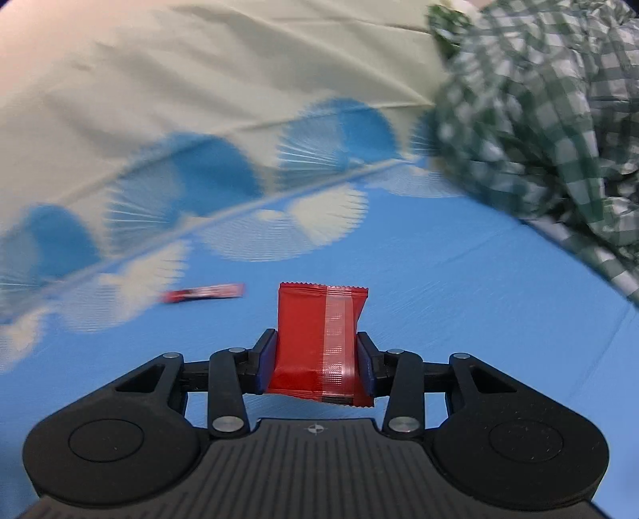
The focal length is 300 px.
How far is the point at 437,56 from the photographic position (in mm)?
529

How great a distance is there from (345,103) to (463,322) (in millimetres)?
429

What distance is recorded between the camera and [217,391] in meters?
0.070

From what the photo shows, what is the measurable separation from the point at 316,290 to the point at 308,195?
36.5 cm

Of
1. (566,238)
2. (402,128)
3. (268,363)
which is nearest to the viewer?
(268,363)

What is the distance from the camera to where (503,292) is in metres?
0.281

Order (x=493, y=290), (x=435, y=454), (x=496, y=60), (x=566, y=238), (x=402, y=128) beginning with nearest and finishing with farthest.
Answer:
(x=435, y=454), (x=493, y=290), (x=566, y=238), (x=496, y=60), (x=402, y=128)

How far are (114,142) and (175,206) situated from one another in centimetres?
15.4

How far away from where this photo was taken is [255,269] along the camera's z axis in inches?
15.00

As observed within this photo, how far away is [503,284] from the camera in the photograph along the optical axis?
29.0 cm

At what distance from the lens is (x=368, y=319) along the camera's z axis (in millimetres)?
287

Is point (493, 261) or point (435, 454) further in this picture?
point (493, 261)

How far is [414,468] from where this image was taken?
0.043 meters

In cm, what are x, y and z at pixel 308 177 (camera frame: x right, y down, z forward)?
(-1.4, -15.3, 49.0)

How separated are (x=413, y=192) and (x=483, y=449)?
48.8cm

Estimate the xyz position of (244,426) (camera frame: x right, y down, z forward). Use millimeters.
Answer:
(-16, 34, 57)

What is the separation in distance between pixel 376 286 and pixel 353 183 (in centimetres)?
25.5

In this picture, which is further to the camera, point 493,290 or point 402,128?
point 402,128

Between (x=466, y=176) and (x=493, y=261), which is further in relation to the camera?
(x=466, y=176)

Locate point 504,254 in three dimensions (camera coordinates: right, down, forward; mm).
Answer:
(240, -17, 328)

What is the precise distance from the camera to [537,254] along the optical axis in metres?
0.316

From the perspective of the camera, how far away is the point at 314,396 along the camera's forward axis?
4.75 inches

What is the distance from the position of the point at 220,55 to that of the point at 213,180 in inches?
8.59
